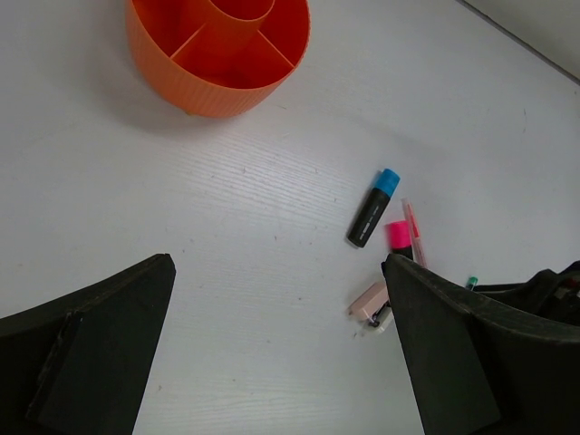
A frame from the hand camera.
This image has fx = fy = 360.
<question>Taking the blue-capped highlighter seen at (379, 197) as the starting point, is the orange desk organiser seen at (214, 56) up or down in the frame?</question>
<answer>up</answer>
<question>Should a helper move the orange desk organiser seen at (214, 56) left or right, as seen here, to put it in line with the gripper?</question>
<answer>right</answer>
<question>Is the hand placed to the left of the blue-capped highlighter seen at (379, 197)? Reply YES or NO.</question>
<answer>YES</answer>
<question>Would going 90 millimetres forward take the gripper's fingertips beyond the blue-capped highlighter seen at (379, 197)? Reply YES or NO.</question>
<answer>NO</answer>
